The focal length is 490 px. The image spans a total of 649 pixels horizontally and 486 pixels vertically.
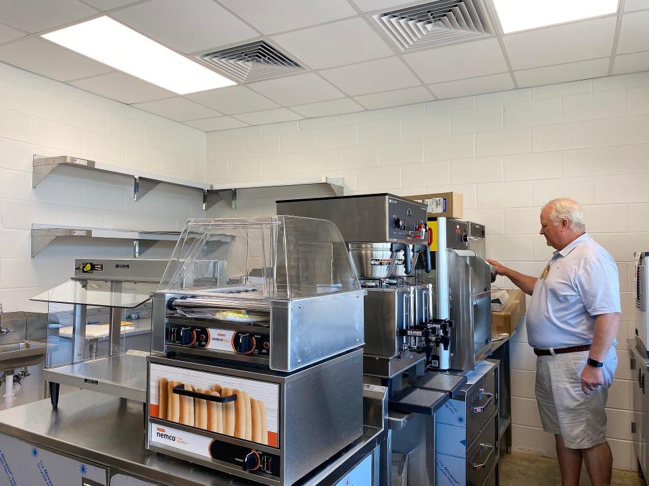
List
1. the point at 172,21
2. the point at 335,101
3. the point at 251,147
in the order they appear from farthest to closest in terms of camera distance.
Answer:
the point at 251,147 → the point at 335,101 → the point at 172,21

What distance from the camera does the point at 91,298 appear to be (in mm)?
1727

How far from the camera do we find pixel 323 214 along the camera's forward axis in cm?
201

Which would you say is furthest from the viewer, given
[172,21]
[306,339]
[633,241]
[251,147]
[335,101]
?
[251,147]

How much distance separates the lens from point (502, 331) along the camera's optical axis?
3.10 m

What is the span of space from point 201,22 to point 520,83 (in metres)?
2.26

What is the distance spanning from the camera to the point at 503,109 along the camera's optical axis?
3.69 meters

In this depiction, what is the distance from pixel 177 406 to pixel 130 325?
854mm

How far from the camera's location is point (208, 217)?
498 cm

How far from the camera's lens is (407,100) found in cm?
392

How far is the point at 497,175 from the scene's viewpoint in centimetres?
369

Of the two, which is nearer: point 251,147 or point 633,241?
point 633,241

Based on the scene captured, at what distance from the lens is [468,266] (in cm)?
235

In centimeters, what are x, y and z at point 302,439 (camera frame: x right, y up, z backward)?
(-5, -48, -120)

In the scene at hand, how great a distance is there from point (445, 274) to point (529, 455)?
202 centimetres

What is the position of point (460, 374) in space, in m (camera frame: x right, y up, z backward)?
(0.63, -0.61, -2.25)

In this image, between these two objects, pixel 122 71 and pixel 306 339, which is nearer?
pixel 306 339

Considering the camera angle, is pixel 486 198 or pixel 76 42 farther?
pixel 486 198

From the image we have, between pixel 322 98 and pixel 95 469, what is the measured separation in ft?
10.2

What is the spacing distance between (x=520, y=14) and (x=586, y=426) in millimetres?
2141

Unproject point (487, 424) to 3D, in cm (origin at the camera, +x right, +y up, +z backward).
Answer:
(84, -94, -254)

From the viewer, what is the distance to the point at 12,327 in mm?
3172

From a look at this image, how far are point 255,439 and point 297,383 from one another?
6.6 inches
